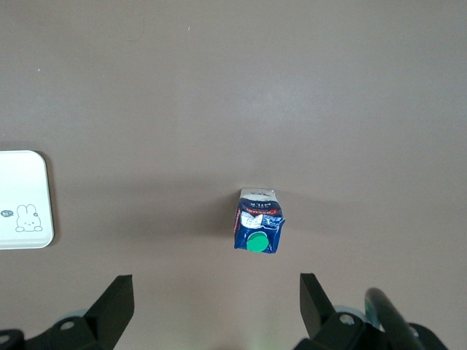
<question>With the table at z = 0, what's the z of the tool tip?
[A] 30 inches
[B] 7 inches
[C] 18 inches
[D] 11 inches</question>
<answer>C</answer>
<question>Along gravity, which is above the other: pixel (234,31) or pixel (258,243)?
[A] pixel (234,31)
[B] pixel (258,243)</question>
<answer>B</answer>
